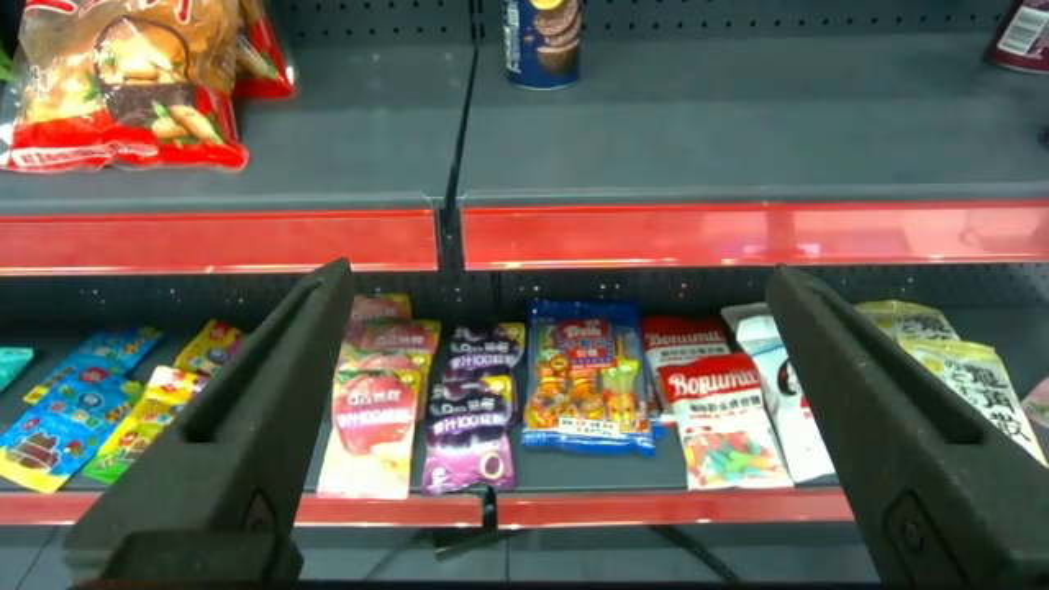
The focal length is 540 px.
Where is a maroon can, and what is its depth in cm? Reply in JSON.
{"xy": [1018, 49], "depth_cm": 46.6}
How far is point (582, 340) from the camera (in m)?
0.731
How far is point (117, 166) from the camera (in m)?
0.387
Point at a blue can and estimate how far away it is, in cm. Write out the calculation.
Location: (548, 40)
Edge pixels: (505, 45), (579, 45)
Apparent size = 579 - 505 = 74 px
True size: about 6.2 cm
Distance from the camera = focal length * true size / apparent size = 540 * 6.2 / 74 = 45.2 cm
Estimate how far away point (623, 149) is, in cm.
38.3
